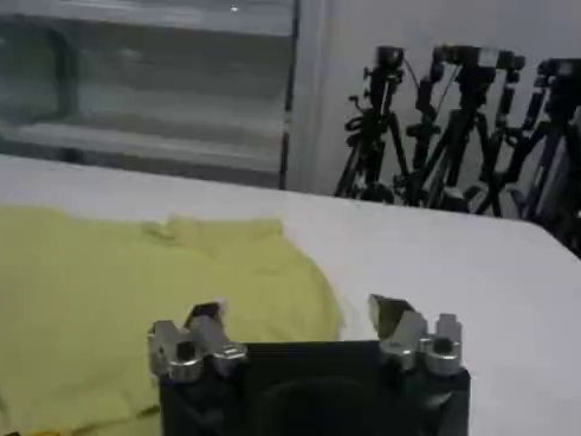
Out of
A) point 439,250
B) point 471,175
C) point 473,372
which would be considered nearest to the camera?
point 473,372

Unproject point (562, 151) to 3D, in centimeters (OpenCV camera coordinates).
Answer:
(82.1, -20.1, 117.2)

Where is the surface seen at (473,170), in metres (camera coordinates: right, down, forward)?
(0.620, -0.162, 1.322)

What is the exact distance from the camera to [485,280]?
0.458m

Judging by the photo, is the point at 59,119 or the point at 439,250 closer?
the point at 439,250

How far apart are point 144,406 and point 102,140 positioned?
110.3 cm

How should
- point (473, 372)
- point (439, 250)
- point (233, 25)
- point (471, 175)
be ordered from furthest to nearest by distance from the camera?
point (471, 175), point (233, 25), point (439, 250), point (473, 372)

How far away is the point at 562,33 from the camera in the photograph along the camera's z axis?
1413 mm

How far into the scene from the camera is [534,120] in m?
1.282

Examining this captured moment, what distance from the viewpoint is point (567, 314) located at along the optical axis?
404mm

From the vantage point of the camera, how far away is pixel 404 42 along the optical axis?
57.54 inches

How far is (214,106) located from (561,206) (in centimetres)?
117.7

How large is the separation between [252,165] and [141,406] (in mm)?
902

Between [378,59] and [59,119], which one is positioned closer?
[378,59]

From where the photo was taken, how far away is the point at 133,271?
0.406m

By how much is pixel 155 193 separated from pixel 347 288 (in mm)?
367

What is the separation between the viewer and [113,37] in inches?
56.33

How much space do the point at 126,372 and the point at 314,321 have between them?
15.9cm

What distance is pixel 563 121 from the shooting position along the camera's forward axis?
113.2cm

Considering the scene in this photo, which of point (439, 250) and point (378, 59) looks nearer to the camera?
point (439, 250)

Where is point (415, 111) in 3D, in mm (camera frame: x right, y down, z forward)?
(482, -406, 1510)

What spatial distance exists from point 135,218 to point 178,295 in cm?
20.5

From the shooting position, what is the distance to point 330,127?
153.2cm
